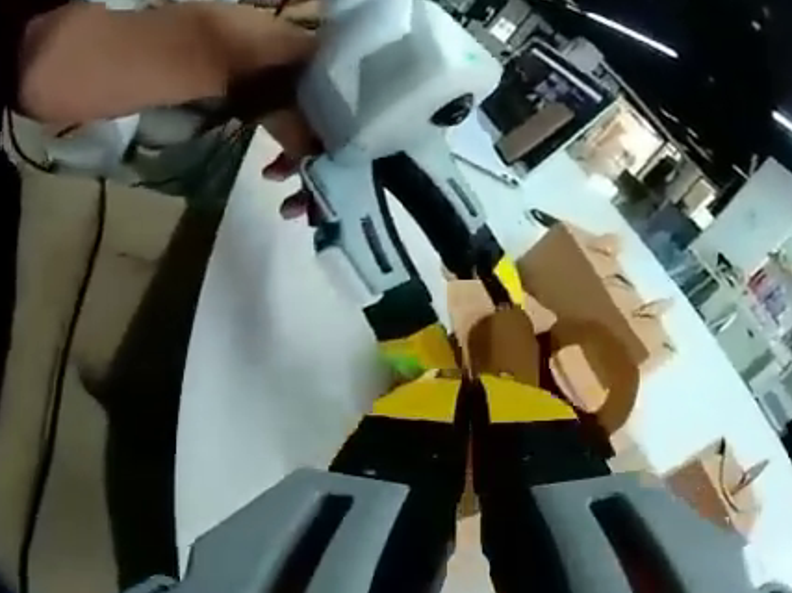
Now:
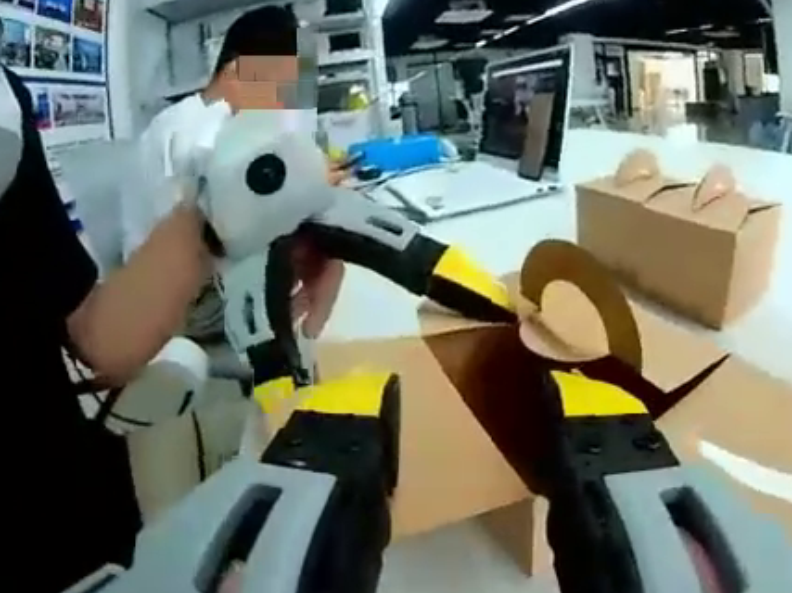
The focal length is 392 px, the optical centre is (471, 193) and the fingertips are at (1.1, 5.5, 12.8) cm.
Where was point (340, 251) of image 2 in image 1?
[406, 193]
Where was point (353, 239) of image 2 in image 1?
[434, 197]
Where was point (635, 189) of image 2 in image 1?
[598, 260]
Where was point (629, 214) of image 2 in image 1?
[584, 277]
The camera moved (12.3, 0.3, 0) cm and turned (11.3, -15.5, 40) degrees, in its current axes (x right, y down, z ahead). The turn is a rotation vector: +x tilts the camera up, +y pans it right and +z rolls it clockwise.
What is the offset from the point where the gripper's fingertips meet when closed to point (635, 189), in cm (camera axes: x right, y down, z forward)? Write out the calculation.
In image 1: (598, 260)
Lens distortion: small
Without the rotation = (598, 260) rotated by (-11.3, 15.5, -40) degrees = (774, 195)
Disparity in x = 774 - 635 = 139 px
Pixels from centre = 774 - 471 = 303 px
Depth = (focal length * move right - pixels from centre * move ahead) / disparity = (392 * 12.3 - 303 * 0) / 139 = (4821.6 - 0) / 139 = 4821.6 / 139 = 34.7 cm
Right of the camera ~ 15.5 cm
Down from the camera ~ -0.4 cm
Offset = (right, down, depth) - fingertips = (15.5, -0.4, 34.7) - (1.1, 5.5, 12.8) = (14.4, -5.9, 21.9) cm
Would the fingertips close on that exact spot? no
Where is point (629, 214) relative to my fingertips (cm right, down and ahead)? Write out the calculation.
In image 1: (584, 277)
Lens distortion: small
Without the rotation = (584, 277) rotated by (-11.3, 15.5, -40) degrees = (776, 221)
Disparity in x = 776 - 629 = 147 px
Pixels from centre = 776 - 471 = 305 px
Depth = (focal length * move right - pixels from centre * move ahead) / disparity = (392 * 12.3 - 305 * 0) / 147 = (4821.6 - 0) / 147 = 4821.6 / 147 = 32.8 cm
Right of the camera ~ 14.1 cm
Down from the camera ~ 1.8 cm
Offset = (right, down, depth) - fingertips = (14.1, 1.8, 32.8) - (1.1, 5.5, 12.8) = (13.0, -3.7, 20.0) cm
Would the fingertips close on that exact spot? no
